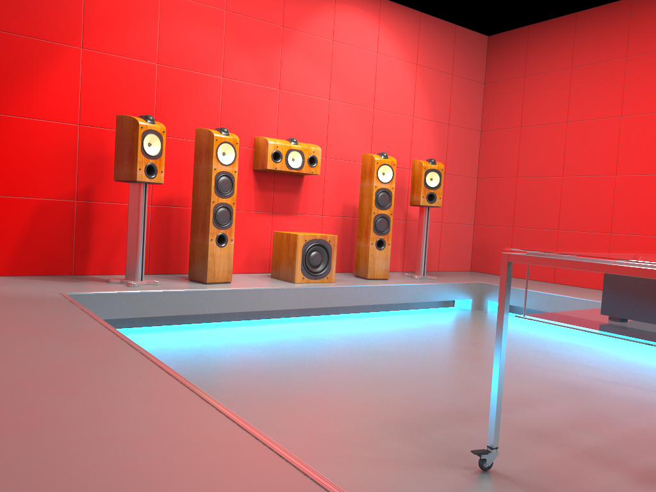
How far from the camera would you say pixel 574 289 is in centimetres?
492

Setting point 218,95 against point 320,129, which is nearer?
point 218,95

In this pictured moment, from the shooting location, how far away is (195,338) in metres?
3.28

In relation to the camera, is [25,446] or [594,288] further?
[594,288]

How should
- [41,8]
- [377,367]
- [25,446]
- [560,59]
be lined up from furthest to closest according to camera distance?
[560,59] > [41,8] > [377,367] > [25,446]

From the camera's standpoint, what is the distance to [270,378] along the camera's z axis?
2.58 m

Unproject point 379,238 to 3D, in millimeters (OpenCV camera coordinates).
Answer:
(423, -60, 4656)

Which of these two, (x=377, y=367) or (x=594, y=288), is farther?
(x=594, y=288)

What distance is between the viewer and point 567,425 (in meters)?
2.20

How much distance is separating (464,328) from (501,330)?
8.02ft

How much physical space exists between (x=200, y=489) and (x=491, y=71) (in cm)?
578

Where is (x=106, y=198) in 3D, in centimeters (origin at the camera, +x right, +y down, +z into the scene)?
(-152, -33, 389)

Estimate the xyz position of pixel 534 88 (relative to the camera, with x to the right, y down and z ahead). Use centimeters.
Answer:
(202, -154, 554)

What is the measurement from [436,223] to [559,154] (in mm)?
1318

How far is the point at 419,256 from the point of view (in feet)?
16.5

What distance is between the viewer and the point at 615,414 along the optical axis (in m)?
2.37

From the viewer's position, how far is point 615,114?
4.89 metres

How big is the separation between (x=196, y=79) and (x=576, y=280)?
146 inches

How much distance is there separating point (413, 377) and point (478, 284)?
247cm

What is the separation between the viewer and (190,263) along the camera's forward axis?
389cm

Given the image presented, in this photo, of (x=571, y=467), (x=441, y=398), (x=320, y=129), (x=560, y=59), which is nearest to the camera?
(x=571, y=467)

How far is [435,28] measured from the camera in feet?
18.2

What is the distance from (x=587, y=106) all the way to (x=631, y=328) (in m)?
4.01
